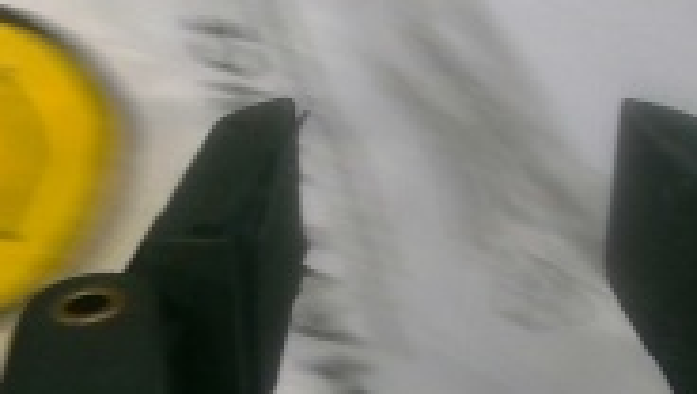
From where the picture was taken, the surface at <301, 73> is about 274mm away.
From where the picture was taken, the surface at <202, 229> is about 74mm away.
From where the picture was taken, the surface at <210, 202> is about 78mm away.
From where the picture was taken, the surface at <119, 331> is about 67mm away.
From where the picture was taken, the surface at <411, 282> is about 228mm away.
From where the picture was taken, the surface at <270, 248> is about 81mm away.
